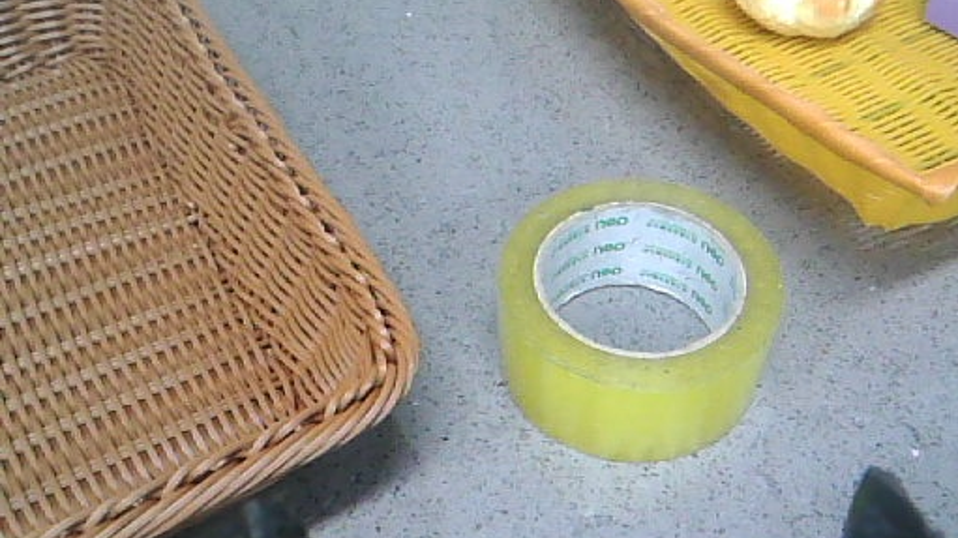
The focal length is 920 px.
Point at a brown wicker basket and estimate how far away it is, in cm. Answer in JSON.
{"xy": [207, 328], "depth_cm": 36.3}
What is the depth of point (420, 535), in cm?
33.2
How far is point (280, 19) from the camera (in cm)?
52.0
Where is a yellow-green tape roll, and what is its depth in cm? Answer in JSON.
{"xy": [613, 403], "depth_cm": 32.8}
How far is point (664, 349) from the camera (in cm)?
39.4
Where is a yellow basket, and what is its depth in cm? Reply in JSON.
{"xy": [923, 128], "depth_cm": 46.9}
